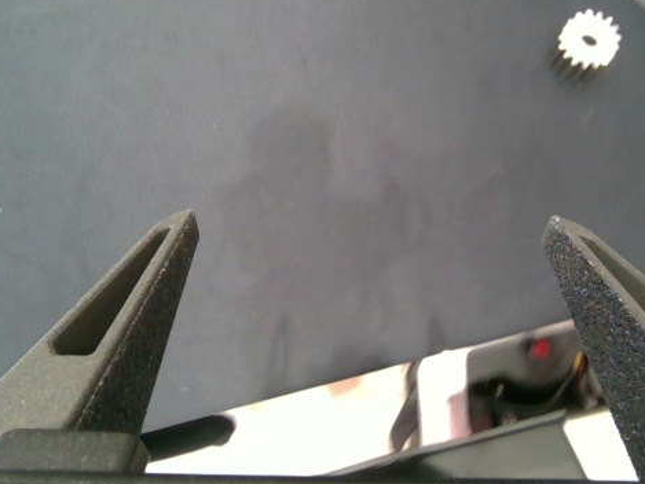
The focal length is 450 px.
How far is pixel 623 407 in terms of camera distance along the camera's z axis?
8.9 cm

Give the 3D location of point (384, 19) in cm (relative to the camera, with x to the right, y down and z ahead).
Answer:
(5.0, -18.0, 35.8)

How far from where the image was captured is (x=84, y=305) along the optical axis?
8.7 centimetres

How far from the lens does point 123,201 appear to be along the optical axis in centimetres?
34.4

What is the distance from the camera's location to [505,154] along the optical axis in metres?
0.34

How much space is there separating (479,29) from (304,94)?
0.15m

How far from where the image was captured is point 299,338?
0.32 m

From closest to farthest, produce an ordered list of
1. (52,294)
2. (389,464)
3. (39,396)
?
(39,396) < (389,464) < (52,294)

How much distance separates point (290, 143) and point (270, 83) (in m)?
0.05

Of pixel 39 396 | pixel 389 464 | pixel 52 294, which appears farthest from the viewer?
pixel 52 294

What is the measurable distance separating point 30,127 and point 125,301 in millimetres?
347

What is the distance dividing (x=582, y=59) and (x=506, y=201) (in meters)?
0.12

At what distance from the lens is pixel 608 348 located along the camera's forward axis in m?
0.09

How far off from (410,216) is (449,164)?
0.166 feet

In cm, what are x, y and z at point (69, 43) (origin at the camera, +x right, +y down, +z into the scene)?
(-20.8, -16.4, 36.8)

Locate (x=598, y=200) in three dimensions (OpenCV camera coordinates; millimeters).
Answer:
(207, -31, 326)

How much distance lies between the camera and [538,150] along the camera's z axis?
334mm

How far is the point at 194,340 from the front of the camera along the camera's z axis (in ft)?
1.07

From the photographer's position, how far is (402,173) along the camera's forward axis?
0.34 metres

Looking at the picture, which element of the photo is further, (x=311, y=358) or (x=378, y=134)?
(x=378, y=134)

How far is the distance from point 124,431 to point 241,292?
24.9 cm

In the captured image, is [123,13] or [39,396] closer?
[39,396]

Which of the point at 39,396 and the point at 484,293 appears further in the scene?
the point at 484,293
